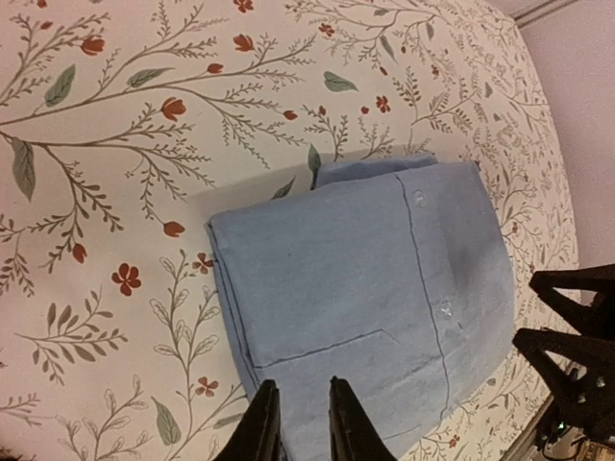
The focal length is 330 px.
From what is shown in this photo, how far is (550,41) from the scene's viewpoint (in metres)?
0.478

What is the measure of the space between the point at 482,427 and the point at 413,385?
21.7 cm

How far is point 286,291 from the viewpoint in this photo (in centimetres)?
17.3

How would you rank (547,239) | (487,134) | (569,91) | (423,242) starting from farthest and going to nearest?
1. (569,91)
2. (547,239)
3. (487,134)
4. (423,242)

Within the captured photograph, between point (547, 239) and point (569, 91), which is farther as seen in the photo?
point (569, 91)

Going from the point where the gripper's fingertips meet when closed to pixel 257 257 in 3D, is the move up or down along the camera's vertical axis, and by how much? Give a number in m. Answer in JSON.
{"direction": "up", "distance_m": 0.035}

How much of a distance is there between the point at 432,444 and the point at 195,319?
0.867ft

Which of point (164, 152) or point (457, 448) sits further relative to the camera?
point (457, 448)

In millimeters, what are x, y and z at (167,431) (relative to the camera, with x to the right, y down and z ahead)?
(-83, 124, 160)

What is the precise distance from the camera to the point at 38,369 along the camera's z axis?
5.11 inches

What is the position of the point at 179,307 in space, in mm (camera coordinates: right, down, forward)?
(-72, 47, 174)

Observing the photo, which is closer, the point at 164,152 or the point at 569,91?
the point at 164,152

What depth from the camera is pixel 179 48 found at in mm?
186

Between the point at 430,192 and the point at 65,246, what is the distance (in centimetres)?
24.5

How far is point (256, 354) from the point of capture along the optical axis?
0.552 ft

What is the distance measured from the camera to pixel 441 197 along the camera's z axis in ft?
0.797

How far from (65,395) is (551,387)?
290 millimetres

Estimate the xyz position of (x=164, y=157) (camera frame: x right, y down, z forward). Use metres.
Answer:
(-0.082, -0.041, 0.178)

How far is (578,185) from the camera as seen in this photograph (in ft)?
1.609

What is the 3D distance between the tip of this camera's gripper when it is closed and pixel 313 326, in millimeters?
85

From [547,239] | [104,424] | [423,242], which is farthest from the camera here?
[547,239]

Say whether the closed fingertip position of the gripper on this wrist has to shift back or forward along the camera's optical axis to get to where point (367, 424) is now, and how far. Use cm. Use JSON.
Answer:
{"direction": "back", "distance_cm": 2.7}

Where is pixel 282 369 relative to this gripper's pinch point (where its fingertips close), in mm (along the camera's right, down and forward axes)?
(-13, 29, 79)

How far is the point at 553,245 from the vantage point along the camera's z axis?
1.391ft

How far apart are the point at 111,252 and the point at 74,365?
0.070m

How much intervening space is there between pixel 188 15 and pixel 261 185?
136 mm

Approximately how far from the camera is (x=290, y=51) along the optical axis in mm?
226
